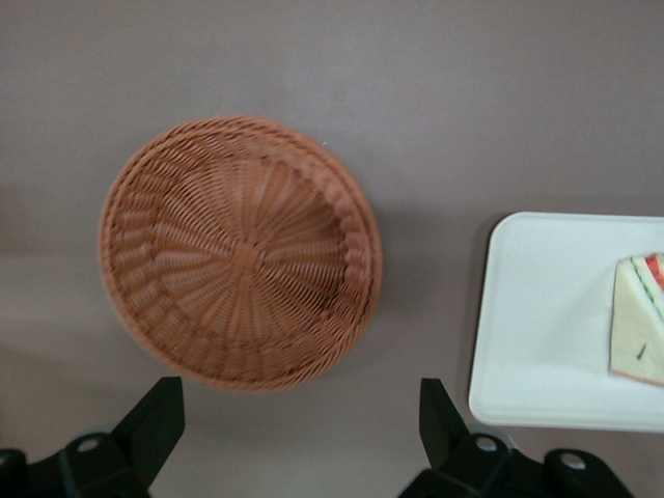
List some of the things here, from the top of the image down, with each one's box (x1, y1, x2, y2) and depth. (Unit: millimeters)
1. brown wicker basket: [100, 116, 383, 391], 454 mm
2. white rectangular tray: [469, 213, 664, 432], 480 mm
3. sandwich wedge: [610, 253, 664, 386], 470 mm

